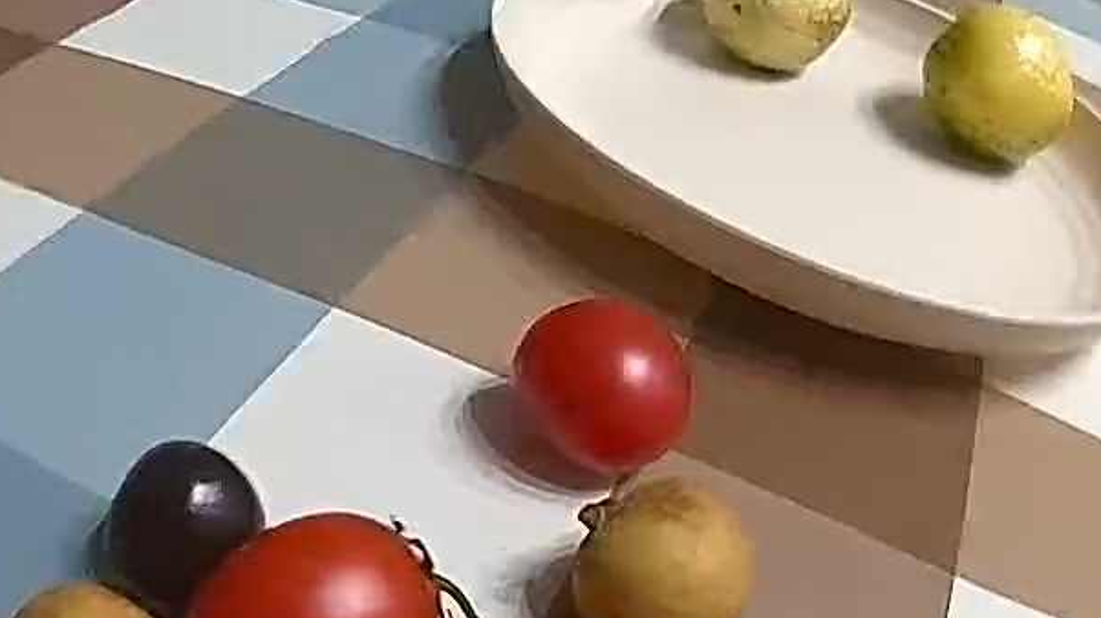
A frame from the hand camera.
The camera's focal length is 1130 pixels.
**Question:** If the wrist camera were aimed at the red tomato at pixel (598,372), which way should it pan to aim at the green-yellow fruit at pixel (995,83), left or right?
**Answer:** right

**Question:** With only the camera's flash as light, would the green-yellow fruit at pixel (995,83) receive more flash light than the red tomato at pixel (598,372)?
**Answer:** no

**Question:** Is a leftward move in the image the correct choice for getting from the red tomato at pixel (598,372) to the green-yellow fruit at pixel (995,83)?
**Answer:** no

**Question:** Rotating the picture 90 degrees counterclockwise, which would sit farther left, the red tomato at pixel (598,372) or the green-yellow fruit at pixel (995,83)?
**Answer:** the green-yellow fruit

